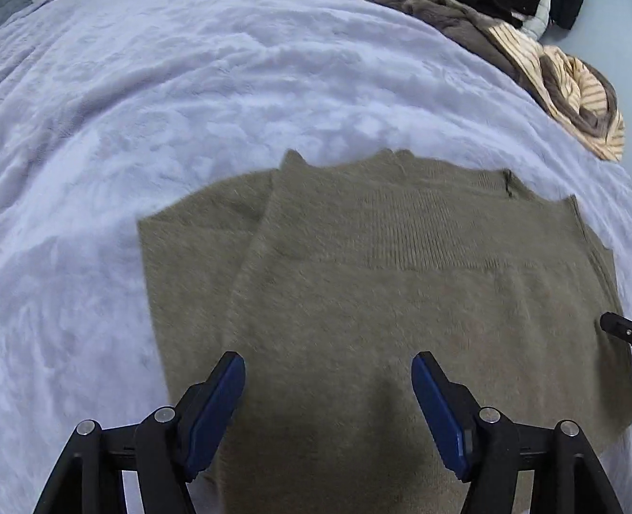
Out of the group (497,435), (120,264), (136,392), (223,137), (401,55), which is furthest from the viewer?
(401,55)

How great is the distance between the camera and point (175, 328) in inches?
6.40

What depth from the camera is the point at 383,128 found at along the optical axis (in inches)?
10.06

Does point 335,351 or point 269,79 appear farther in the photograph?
point 269,79

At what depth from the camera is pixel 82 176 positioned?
0.670 ft

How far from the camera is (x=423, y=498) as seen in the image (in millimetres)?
131

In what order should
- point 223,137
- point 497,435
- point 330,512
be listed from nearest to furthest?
point 497,435 → point 330,512 → point 223,137

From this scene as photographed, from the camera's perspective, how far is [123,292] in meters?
0.174

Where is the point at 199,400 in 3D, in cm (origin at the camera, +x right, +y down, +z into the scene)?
(-3.8, 4.5, 8.1)

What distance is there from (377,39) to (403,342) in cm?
41.6

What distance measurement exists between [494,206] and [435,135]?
0.091 meters

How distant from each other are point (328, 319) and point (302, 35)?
0.373 m

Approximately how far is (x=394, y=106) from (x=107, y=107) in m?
0.320

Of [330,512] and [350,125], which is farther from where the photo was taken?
[350,125]

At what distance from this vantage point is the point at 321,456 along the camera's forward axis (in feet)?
0.463

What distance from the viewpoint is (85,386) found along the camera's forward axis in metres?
0.141

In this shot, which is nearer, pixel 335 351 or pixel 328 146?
pixel 335 351

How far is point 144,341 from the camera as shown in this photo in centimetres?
16.4

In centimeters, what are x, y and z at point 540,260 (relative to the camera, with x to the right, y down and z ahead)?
(21.0, -0.1, 21.9)

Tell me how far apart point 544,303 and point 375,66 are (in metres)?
0.306

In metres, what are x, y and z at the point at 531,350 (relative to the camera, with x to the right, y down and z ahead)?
(0.173, 0.072, 0.181)

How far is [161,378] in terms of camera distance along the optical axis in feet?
0.514

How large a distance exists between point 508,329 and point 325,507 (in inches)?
7.11
